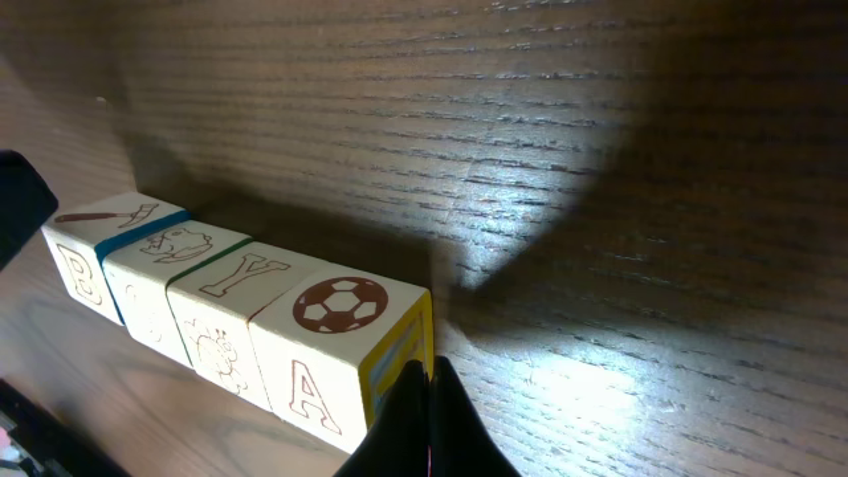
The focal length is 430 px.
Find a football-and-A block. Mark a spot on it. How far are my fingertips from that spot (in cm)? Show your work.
Where the fingertips would meet: at (419, 394), depth ≈ 9.5 cm
Football-and-A block: at (339, 333), depth ≈ 8.6 cm
Ahead = object depth - fingertip depth = 8.6 - 9.5 = -0.9 cm
Right of the fingertips ≈ -1.6 cm
Down from the fingertips ≈ -1.5 cm
Distance = sqrt(ahead^2 + right^2 + down^2) = sqrt((-0.9)^2 + (-1.6)^2 + (-1.5)^2) = 2.4 cm
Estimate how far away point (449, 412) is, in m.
0.07
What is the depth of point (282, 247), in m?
0.12
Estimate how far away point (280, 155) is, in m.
0.11
